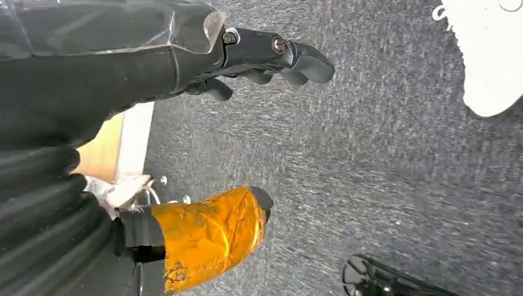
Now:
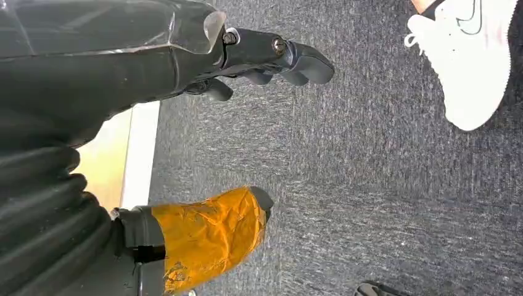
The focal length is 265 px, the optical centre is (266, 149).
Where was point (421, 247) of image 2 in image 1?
[416, 228]
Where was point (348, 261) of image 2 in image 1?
[341, 234]
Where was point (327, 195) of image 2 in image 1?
[328, 169]
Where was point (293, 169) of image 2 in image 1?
[296, 140]
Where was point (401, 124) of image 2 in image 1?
[413, 104]
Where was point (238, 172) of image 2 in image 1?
[239, 138]
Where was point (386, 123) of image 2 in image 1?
[398, 101]
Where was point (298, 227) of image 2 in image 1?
[294, 198]
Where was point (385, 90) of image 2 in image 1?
[401, 66]
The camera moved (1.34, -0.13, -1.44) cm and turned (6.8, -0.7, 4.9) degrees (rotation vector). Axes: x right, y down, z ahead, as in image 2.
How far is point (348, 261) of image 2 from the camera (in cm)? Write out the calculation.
Match in image 1: (341, 234)
Lens distortion: small
Without the rotation = (341, 234) rotated by (-6.8, 0.7, -4.9) degrees = (357, 263)
Shift in x = 357 - 348 = 9 px, too small to triangulate
Depth by eye ≈ 54.8 cm
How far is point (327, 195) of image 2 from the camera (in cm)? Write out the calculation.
Match in image 1: (328, 169)
Lens distortion: small
Without the rotation = (328, 169) rotated by (-6.8, 0.7, -4.9) degrees = (335, 195)
Shift in x = 335 - 327 = 8 px, too small to triangulate
Depth by eye ≈ 59.6 cm
